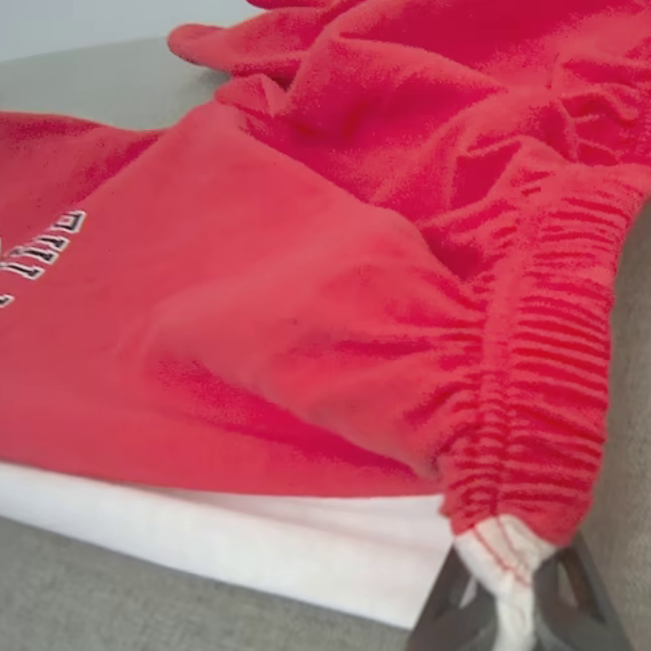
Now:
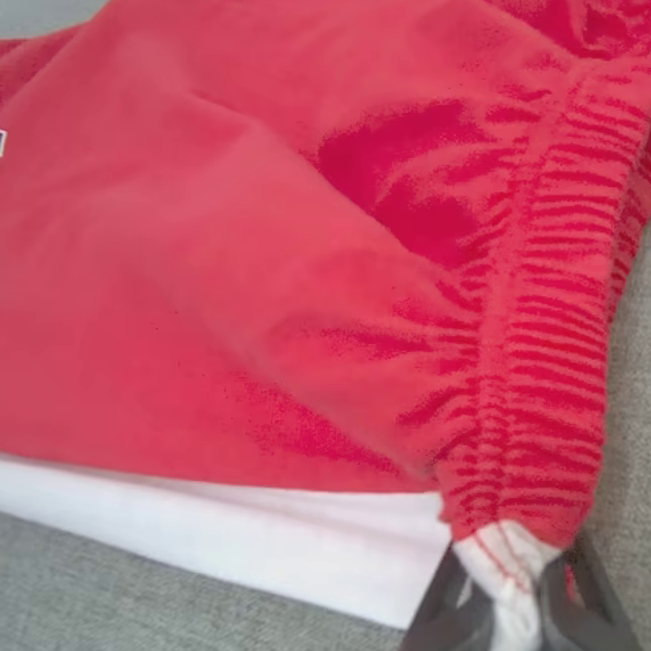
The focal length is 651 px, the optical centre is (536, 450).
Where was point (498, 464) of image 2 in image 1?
moved
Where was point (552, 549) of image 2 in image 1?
on the gripper
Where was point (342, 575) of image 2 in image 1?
moved
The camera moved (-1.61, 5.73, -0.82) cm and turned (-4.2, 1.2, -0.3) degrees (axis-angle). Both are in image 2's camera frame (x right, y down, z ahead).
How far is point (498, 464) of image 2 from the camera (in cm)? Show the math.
Same point in image 1: it moved, so can't triangulate
Estimated depth ≈ 9.9 cm
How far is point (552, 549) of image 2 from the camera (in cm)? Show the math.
Same point in image 1: it moves with the camera, so can't triangulate
Estimated depth ≈ 9.0 cm
